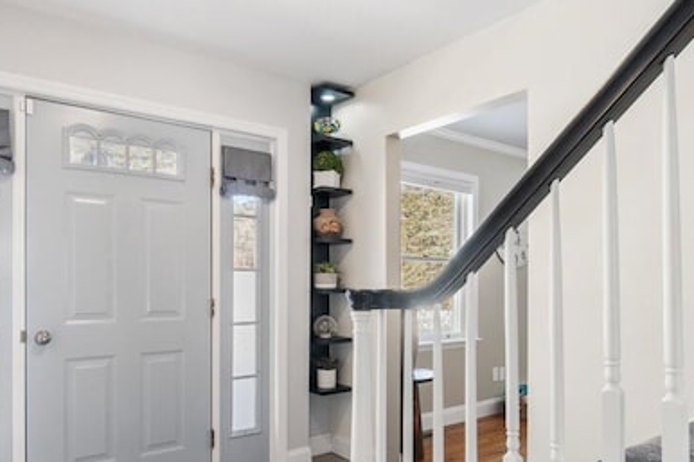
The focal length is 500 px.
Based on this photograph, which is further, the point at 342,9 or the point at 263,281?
the point at 263,281

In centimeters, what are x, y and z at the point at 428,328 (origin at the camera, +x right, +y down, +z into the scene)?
(75, 93, 460)

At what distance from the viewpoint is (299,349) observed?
3.26m

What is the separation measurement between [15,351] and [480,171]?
4035 mm

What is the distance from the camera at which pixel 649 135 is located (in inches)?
83.8

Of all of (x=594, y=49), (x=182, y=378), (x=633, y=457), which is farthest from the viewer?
(x=182, y=378)

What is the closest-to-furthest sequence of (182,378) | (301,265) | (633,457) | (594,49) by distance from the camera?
(633,457), (594,49), (182,378), (301,265)

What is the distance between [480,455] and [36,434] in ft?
9.53

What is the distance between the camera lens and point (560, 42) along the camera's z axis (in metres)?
2.50

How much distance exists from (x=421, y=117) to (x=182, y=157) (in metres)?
1.45

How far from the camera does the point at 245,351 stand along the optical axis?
309 cm

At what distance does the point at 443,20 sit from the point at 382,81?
28.5 inches

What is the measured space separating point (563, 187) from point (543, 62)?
63cm

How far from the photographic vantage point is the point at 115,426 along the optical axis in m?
2.54

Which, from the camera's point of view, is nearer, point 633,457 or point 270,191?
point 633,457

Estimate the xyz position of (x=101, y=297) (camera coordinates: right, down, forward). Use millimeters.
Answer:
(-1332, 366, 2586)

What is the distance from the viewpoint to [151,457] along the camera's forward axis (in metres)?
2.63

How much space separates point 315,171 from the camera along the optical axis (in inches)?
137

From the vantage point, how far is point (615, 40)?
2.31 m

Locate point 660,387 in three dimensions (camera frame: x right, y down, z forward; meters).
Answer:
(1.24, 0.63, 1.98)

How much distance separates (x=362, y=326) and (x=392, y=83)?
2268 mm

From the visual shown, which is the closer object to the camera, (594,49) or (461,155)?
(594,49)

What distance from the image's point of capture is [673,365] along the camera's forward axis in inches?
35.5
